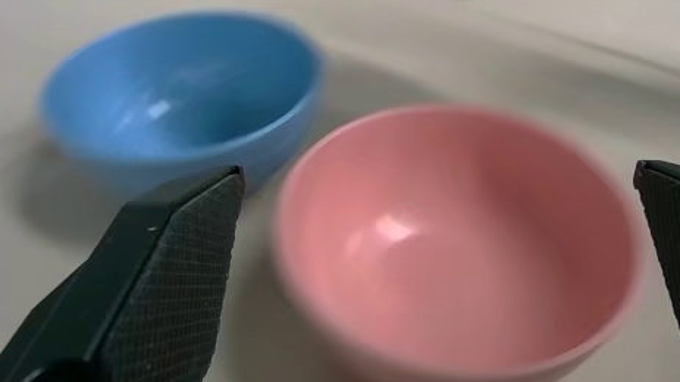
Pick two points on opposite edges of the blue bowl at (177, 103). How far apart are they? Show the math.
Physical size ≈ 12.9 cm
Edges: (41, 110), (317, 96)
Size in the image = √((317 − 41)² + (110 − 96)²) = 276 px
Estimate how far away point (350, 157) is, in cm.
25.9
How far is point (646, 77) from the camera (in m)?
0.384
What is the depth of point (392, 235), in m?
0.264
